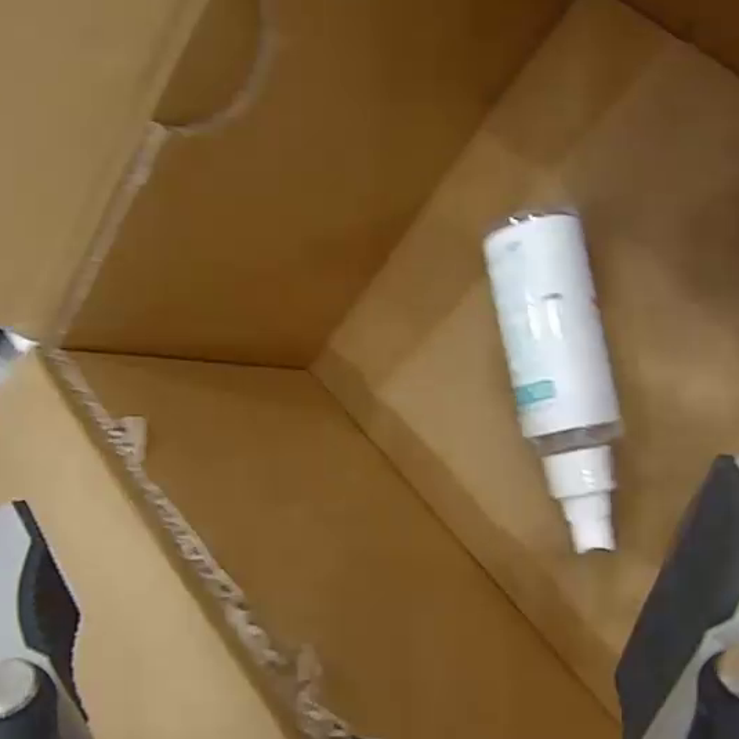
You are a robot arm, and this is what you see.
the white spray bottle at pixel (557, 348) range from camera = 26 cm
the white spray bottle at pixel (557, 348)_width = 4 cm
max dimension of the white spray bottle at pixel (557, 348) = 14 cm
